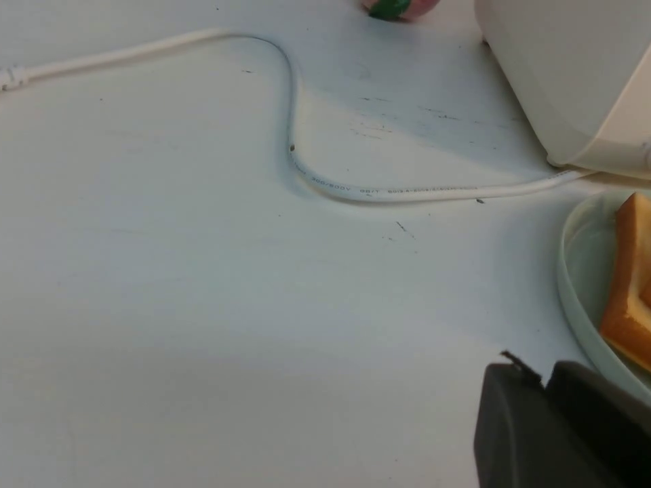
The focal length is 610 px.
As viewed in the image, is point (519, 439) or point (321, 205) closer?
point (519, 439)

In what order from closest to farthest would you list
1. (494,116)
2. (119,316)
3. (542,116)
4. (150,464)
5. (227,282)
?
(150,464) < (119,316) < (227,282) < (542,116) < (494,116)

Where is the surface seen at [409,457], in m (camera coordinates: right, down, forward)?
(0.030, 0.078, 0.223)

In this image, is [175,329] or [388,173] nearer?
[175,329]

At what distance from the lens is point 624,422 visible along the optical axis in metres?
0.095

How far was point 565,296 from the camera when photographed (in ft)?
0.979

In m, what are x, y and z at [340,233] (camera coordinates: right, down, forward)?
(0.007, -0.005, 0.303)

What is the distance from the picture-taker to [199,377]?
225 millimetres

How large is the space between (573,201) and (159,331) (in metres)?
0.264

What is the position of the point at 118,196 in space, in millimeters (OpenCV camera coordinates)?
(-97, -22, 284)

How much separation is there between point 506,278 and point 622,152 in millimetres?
120

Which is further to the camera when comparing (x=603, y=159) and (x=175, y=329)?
(x=603, y=159)

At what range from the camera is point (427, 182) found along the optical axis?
35.5cm

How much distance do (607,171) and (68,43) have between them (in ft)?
1.103

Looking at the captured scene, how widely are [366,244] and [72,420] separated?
15.7cm

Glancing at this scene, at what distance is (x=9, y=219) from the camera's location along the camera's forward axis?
25.8 centimetres

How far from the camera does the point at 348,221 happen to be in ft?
1.025

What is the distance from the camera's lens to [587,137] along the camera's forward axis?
1.173 ft

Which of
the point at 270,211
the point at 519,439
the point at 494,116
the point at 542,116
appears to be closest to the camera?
the point at 519,439

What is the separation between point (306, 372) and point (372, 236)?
94 mm

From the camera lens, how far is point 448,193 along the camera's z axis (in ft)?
1.135

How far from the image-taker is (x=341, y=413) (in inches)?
9.02

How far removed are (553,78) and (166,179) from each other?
0.795 ft
